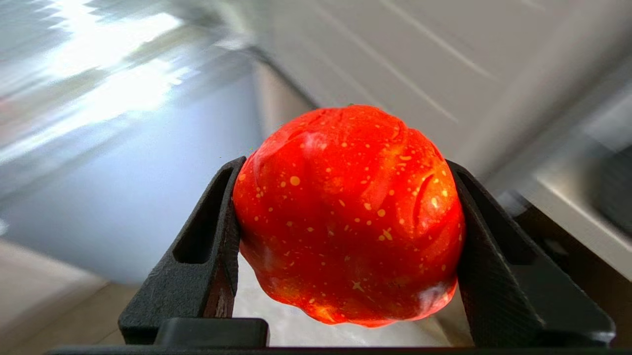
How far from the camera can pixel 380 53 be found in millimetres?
308

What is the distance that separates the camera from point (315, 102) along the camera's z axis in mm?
457

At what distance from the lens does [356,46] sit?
1.075ft

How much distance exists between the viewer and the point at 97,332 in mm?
1014

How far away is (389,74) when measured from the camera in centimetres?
31.5
